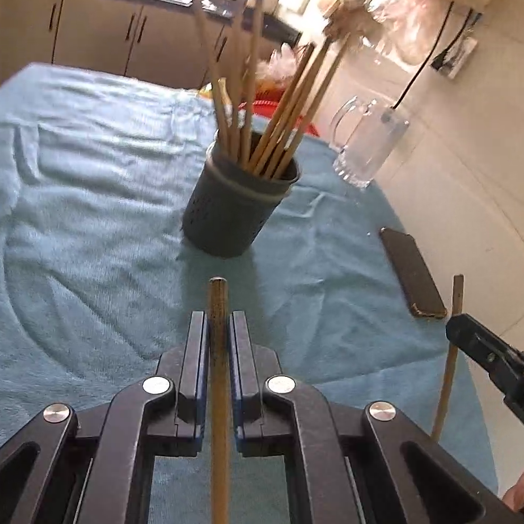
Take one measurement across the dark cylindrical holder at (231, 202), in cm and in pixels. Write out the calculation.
Actual span: about 7.2 cm
Opposite edges: (195, 185), (271, 214)
Span in the image = sqrt((271 - 195)^2 + (214 - 185)^2) = 81 px
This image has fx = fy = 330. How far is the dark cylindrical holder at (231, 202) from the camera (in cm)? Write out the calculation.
Distance from the camera = focal length * actual span / span in the image = 330 * 7.2 / 81 = 29.3 cm
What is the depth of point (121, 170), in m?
0.350
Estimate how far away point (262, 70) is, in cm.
120.1
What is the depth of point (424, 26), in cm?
54.1
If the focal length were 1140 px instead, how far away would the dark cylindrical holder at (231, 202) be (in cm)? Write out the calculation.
Distance from the camera = focal length * actual span / span in the image = 1140 * 7.2 / 81 = 101.3 cm
